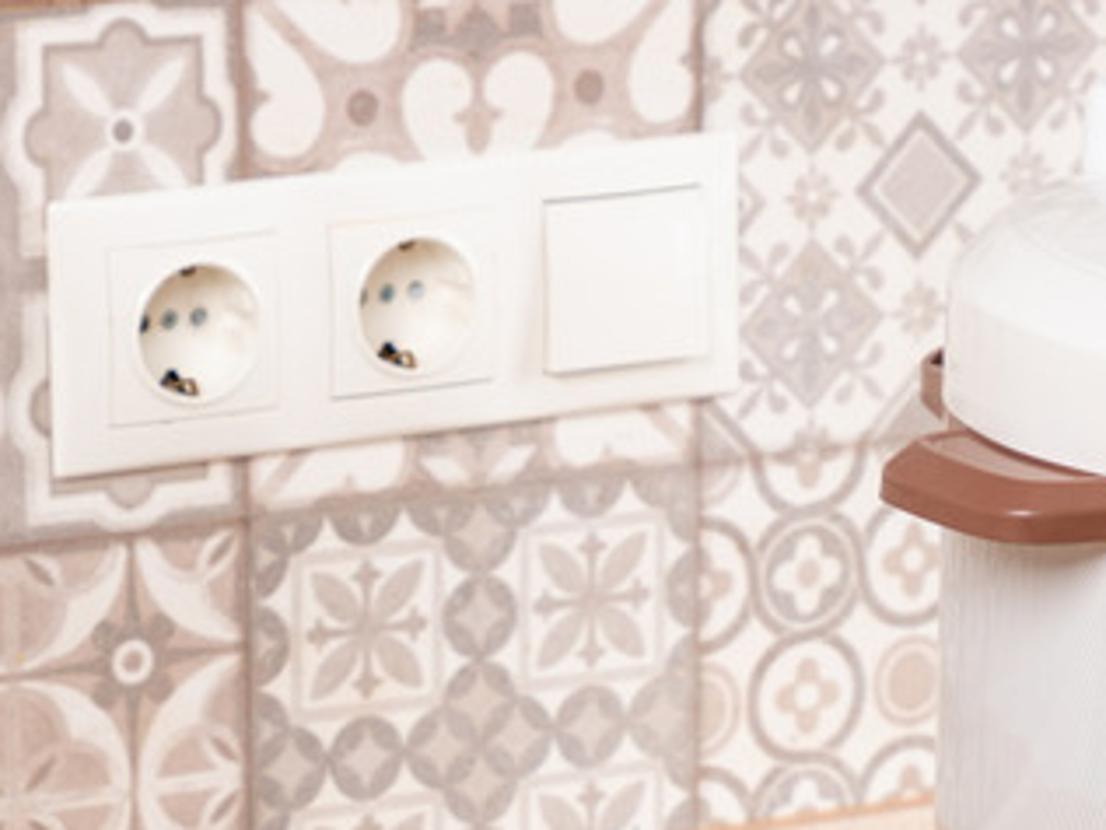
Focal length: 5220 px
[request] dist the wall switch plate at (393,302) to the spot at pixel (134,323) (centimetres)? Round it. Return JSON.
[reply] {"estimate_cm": 8}
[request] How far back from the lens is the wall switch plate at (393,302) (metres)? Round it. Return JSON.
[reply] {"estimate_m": 1.57}
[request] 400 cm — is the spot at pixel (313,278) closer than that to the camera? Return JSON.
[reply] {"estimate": true}
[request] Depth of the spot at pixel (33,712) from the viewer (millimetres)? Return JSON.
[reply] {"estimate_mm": 1552}
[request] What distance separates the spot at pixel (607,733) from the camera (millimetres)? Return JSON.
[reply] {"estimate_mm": 1651}
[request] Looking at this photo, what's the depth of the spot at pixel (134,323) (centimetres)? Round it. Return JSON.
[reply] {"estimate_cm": 153}
